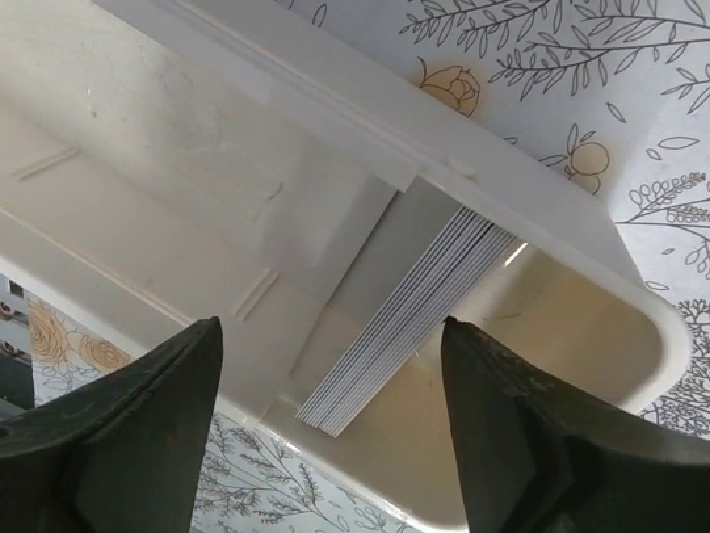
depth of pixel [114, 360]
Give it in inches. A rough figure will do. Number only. 10
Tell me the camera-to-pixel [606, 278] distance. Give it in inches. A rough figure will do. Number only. 4
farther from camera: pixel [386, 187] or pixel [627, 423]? pixel [386, 187]
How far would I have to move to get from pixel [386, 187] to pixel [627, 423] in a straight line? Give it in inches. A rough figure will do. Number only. 4
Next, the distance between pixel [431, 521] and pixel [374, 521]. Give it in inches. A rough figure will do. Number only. 5
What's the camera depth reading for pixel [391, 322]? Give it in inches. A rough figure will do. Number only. 6
